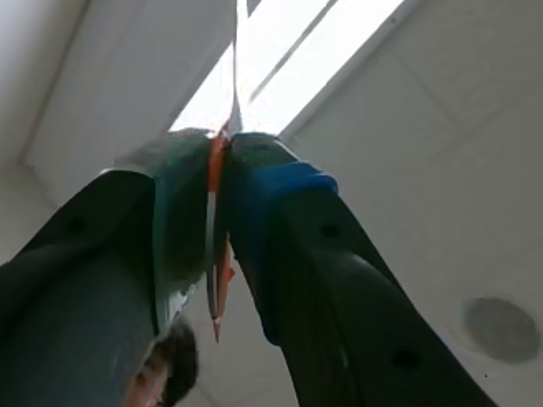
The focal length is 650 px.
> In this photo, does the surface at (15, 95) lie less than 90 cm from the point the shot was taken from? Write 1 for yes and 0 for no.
0
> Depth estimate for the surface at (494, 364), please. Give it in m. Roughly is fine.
1.65
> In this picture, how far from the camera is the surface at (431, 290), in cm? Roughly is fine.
165
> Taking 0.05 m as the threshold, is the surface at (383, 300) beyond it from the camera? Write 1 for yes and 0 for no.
1
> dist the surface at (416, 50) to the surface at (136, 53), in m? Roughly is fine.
0.87
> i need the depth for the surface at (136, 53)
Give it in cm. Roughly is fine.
186
